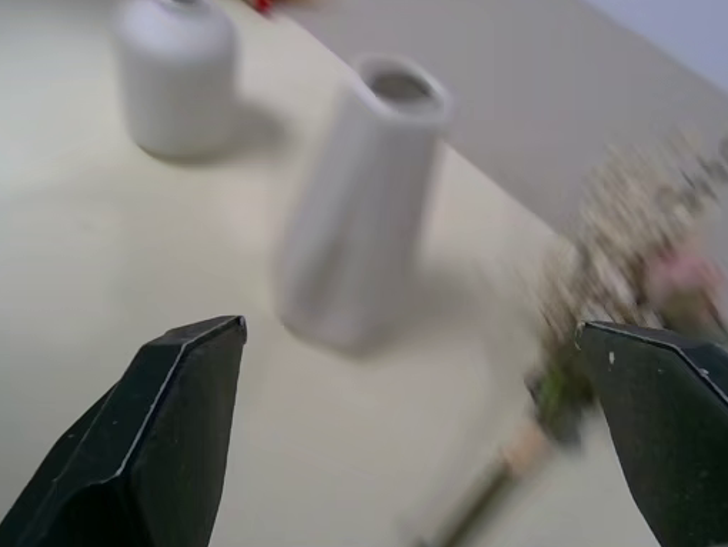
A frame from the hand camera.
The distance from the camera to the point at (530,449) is 306 mm.
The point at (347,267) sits 276 mm from the camera.
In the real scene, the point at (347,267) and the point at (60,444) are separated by 217 mm, point to point.
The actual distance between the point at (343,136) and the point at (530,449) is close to 195 mm.
